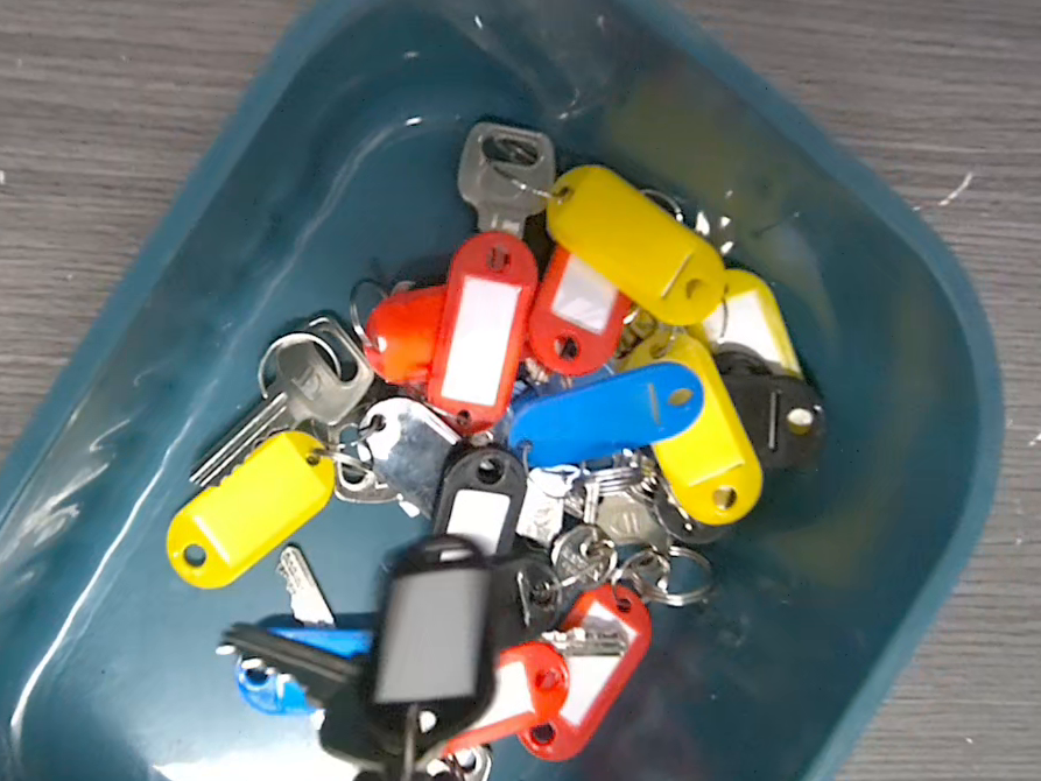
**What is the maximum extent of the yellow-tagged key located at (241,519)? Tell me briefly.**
around 4.8 centimeters

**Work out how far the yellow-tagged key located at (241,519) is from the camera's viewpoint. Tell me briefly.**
Roughly 19.8 centimeters from the viewpoint.

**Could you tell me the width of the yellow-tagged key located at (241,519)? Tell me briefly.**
That'd be about 2.1 centimeters.

